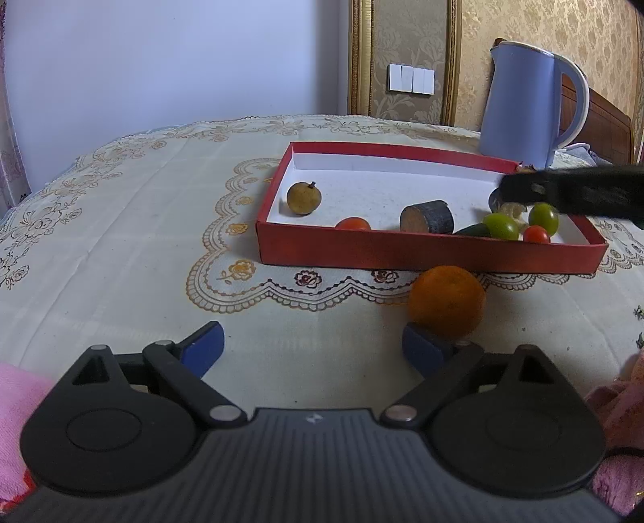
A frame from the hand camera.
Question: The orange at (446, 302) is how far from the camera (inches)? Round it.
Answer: 5 inches

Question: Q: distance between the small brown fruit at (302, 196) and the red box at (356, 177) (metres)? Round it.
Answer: 0.10 metres

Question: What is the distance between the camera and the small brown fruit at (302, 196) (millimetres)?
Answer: 242 millimetres

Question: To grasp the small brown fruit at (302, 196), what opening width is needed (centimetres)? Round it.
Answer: 3 centimetres

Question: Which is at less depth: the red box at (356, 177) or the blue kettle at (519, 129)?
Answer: the red box

